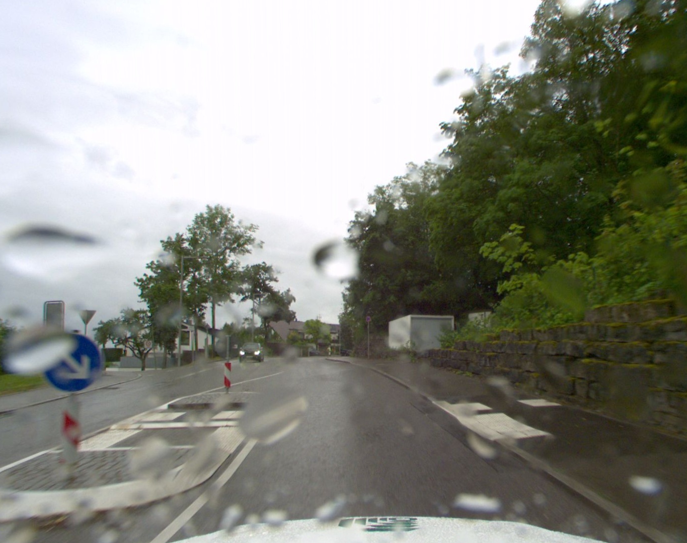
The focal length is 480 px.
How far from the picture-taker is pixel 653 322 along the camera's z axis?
7516 millimetres

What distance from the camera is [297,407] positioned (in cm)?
990

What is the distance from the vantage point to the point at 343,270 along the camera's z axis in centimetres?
4023

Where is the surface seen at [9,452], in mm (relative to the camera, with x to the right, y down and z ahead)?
(-3134, 1692, 4553)

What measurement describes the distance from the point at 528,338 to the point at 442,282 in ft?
74.4

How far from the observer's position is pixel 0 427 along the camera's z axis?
460 centimetres

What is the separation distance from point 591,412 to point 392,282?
90.5ft

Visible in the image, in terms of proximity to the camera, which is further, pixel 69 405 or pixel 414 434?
pixel 414 434

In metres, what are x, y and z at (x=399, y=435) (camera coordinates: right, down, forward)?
(0.83, 2.39, 6.81)

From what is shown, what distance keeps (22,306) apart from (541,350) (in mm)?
10183

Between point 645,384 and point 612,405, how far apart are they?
0.83 metres

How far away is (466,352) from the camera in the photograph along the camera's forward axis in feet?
55.3

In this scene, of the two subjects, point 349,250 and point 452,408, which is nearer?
point 452,408

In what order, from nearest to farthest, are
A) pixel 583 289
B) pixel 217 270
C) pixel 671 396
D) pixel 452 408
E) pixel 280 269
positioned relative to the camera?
pixel 671 396 < pixel 452 408 < pixel 583 289 < pixel 217 270 < pixel 280 269

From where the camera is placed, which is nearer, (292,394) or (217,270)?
(292,394)

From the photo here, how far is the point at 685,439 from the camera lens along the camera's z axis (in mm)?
5571

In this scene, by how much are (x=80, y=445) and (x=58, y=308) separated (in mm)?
16333

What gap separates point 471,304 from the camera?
3655cm

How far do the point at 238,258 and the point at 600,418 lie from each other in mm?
41959

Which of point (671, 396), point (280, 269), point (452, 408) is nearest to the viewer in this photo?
point (671, 396)

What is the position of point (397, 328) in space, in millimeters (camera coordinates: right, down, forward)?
(3927, 4080, 34085)

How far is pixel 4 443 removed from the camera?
4545 mm

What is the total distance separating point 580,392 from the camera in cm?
900
